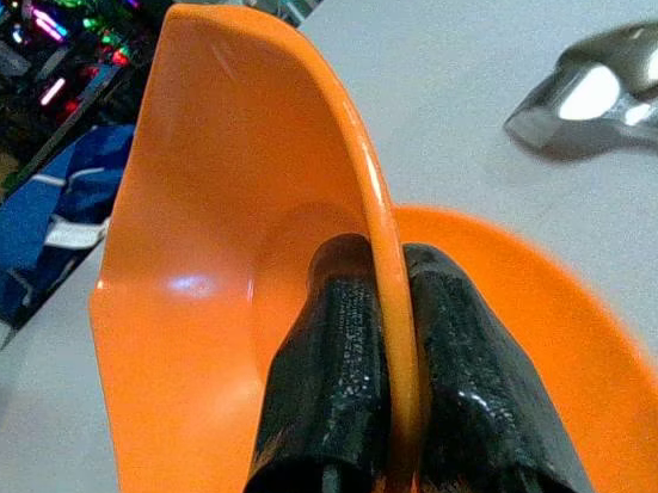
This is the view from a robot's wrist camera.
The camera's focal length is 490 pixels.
**depth from camera for point column 403, row 309**
65 mm

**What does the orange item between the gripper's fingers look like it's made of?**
It seems to be made of smooth, glossy plastic.

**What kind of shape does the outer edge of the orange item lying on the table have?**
Curved and rounded

**Point column 167, row 310 — depth?**
197 mm

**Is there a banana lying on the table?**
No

**Determine whether point column 203, row 363 is positioned farther from the camera than point column 435, row 468.**
yes

**I'd like the distance from the camera to the spot near column 610, row 100.**
211 mm

